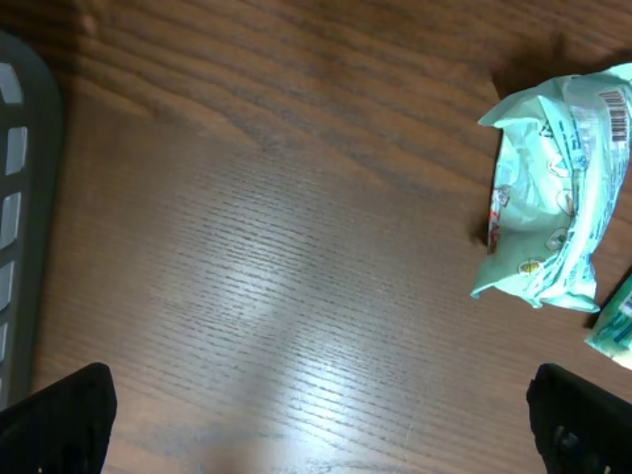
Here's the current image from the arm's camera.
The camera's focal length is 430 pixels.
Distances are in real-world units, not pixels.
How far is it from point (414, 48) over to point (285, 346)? 187 mm
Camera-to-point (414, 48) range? 214 mm
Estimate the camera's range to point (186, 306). 266 mm
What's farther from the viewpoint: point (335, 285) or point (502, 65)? Point (335, 285)
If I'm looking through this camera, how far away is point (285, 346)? 270 mm
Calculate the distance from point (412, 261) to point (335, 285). 47 mm
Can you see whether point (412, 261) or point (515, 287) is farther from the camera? Point (412, 261)
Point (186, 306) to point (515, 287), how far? 189 mm
